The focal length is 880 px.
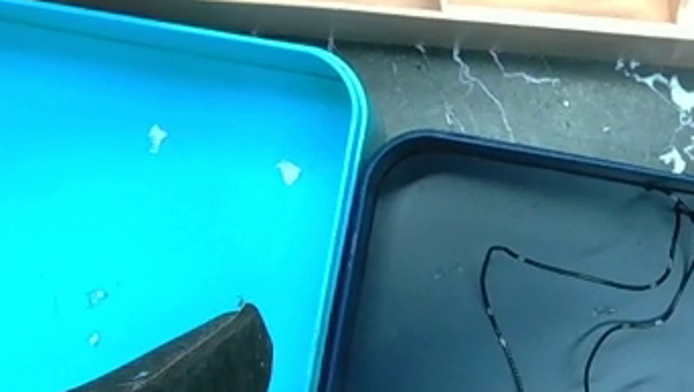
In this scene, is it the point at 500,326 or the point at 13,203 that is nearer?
the point at 500,326

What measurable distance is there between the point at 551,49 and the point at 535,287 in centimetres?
8.8

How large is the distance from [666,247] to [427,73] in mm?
111

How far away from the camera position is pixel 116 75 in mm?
346

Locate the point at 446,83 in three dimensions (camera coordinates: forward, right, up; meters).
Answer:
(0.331, 0.038, 0.042)

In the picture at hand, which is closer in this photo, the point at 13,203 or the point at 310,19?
the point at 310,19

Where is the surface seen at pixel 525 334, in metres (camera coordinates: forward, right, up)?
(0.318, 0.066, -0.051)

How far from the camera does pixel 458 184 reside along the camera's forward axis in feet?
1.066

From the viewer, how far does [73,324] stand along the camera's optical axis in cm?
34.2

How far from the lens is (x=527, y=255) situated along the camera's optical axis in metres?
0.320

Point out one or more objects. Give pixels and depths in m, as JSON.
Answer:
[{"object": "light blue tray", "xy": [35, 243], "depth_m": 0.347}]

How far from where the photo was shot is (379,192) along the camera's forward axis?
32.6 centimetres

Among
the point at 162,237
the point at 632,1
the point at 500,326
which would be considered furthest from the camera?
the point at 162,237

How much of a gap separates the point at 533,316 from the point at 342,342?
71 millimetres

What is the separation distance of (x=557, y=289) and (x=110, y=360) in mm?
165

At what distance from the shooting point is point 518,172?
32.2cm

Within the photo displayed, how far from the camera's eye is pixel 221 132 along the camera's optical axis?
0.339 metres

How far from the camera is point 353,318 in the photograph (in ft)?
1.044
